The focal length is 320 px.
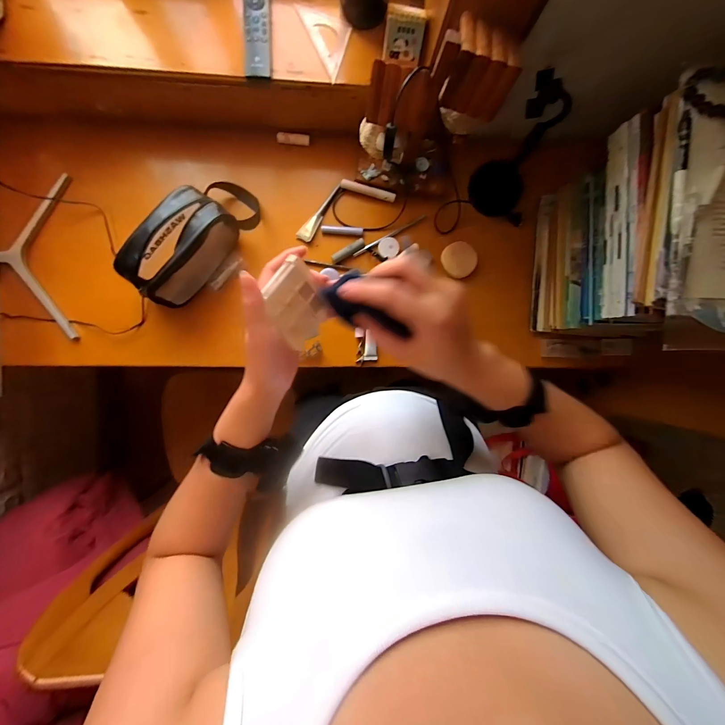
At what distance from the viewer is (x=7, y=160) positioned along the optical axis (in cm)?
58.1

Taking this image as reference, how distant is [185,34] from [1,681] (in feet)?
3.980

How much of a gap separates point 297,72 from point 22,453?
124.7cm

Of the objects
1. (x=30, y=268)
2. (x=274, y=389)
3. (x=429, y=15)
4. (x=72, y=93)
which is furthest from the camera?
(x=30, y=268)

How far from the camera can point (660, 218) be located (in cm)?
40.7

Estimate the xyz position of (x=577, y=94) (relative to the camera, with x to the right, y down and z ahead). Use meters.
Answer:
(0.402, -0.499, 0.595)

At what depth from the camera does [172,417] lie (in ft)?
3.166

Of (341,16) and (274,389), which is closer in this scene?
(274,389)

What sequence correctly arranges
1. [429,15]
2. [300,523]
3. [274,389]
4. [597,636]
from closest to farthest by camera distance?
[597,636] → [300,523] → [274,389] → [429,15]

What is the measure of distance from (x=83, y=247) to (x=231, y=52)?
0.505 metres

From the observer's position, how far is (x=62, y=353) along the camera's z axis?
2.075ft

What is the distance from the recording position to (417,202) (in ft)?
2.181

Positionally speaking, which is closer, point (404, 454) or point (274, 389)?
point (274, 389)

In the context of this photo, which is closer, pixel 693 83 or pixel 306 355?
pixel 693 83

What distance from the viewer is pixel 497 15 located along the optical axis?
1.380ft

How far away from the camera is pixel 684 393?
1.959 ft

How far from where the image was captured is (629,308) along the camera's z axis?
478 millimetres

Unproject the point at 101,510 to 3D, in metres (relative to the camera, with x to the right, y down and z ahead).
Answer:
(-0.681, 0.387, 0.832)

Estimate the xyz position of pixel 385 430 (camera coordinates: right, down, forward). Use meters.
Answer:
(0.030, 0.086, 0.408)

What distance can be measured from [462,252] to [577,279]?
0.723ft

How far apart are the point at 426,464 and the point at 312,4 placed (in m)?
0.759

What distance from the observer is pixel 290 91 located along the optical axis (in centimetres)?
57.1

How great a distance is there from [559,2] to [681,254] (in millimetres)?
361
